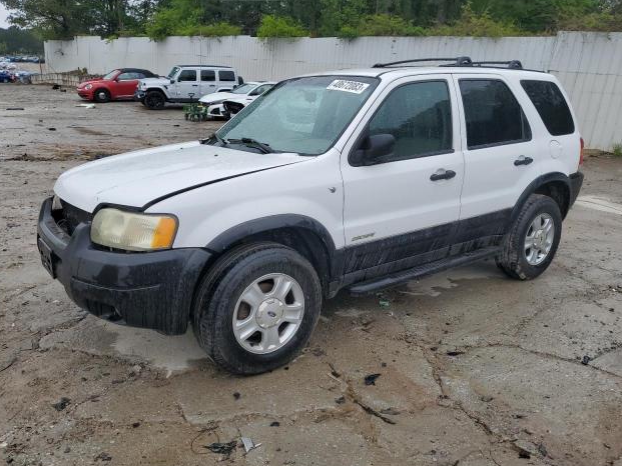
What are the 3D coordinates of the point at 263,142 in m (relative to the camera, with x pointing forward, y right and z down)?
(3.81, -0.33, -0.63)

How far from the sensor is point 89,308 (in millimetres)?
3009

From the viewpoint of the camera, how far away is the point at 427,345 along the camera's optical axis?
12.4 feet

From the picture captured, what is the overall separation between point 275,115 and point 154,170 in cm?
110

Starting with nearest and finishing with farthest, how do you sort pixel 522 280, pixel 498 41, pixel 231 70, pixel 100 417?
1. pixel 100 417
2. pixel 522 280
3. pixel 498 41
4. pixel 231 70

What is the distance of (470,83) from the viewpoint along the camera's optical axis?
4.21 metres

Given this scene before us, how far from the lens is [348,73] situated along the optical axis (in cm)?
404

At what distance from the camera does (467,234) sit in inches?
169

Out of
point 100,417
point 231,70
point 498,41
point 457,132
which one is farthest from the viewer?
point 231,70

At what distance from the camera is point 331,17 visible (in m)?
30.6

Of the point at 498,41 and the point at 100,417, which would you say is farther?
the point at 498,41

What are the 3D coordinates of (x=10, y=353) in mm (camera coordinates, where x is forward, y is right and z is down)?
(3542, -1948, 783)

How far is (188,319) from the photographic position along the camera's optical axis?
308cm

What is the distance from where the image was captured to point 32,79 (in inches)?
1592

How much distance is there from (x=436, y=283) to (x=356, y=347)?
147 cm

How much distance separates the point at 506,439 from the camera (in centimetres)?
283

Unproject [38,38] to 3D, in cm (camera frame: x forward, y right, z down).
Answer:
(4807, -2392, -1710)

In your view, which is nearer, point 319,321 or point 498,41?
point 319,321

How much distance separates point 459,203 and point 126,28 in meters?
53.7

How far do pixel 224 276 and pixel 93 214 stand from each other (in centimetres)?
81

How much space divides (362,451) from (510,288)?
267 centimetres

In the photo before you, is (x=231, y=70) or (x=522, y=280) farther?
(x=231, y=70)

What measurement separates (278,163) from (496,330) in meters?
2.07
